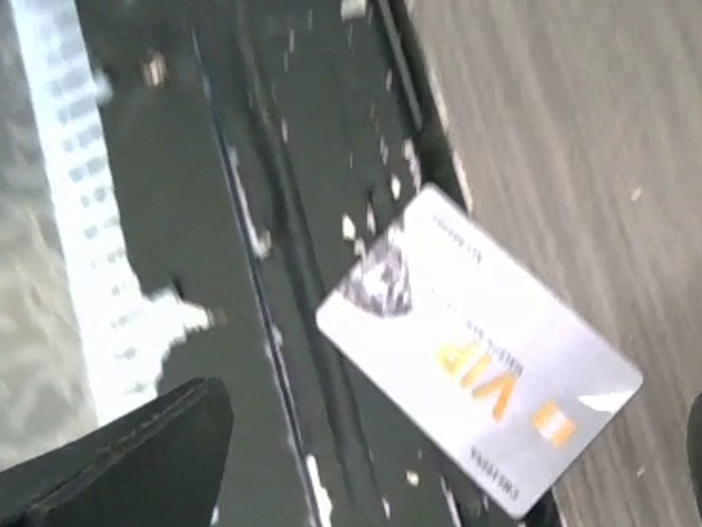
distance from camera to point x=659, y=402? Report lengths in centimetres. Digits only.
21.2
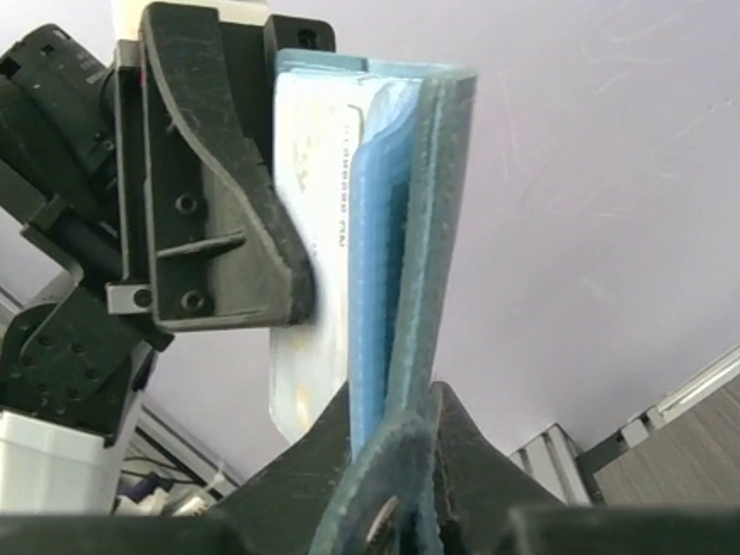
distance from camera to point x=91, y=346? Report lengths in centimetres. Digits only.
32.8
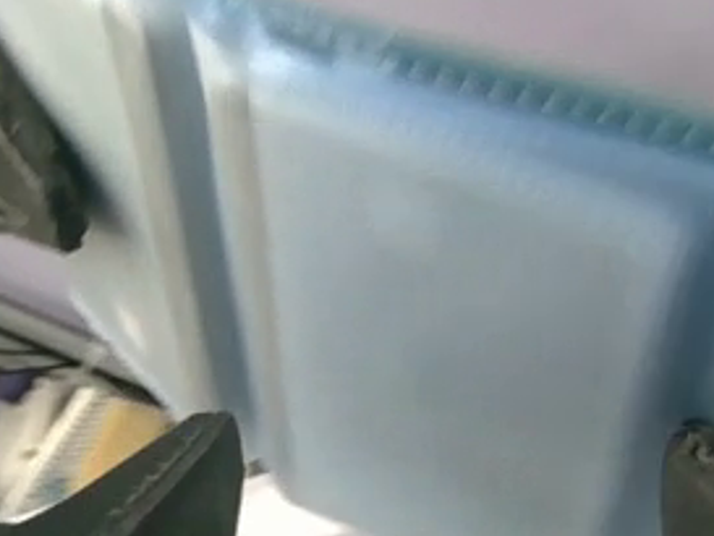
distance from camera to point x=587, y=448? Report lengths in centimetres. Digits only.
14.8
